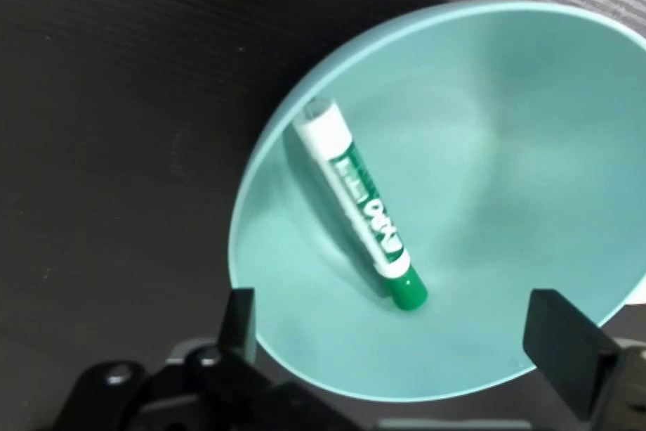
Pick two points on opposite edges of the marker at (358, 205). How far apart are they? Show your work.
Physical span ≈ 1.7 cm
Edges: (344, 213), (380, 195)
Apparent span = √((380 - 344)² + (213 - 195)²) = 40 px
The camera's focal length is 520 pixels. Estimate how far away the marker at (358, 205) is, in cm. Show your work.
Distance from the camera = focal length · physical span / apparent span = 520 · 1.7 / 40 = 22.1 cm
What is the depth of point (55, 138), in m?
0.21
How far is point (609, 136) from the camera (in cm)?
20.4
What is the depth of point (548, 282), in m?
0.23
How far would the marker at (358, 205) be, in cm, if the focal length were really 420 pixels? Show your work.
Distance from the camera = focal length · physical span / apparent span = 420 · 1.7 / 40 = 17.9 cm
